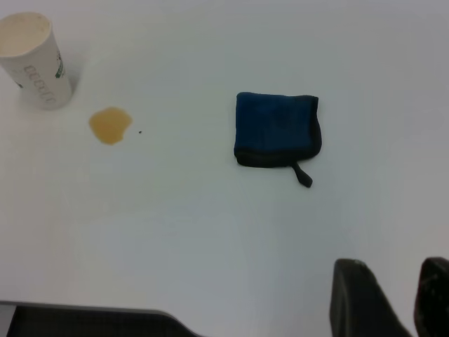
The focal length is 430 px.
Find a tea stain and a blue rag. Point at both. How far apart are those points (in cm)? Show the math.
Tea stain: at (110, 124), depth ≈ 61.5 cm
Blue rag: at (277, 130), depth ≈ 56.8 cm
Gap in the image plane ≈ 23.4 cm
Depth gap = 61.5 − 56.8 = 4.7 cm
Straight-line distance = √(gap in the image plane² + depth gap²) = √(23.4² + 4.7²) = 23.9 cm
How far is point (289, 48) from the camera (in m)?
0.675
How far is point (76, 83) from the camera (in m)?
0.663
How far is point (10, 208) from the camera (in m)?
0.551
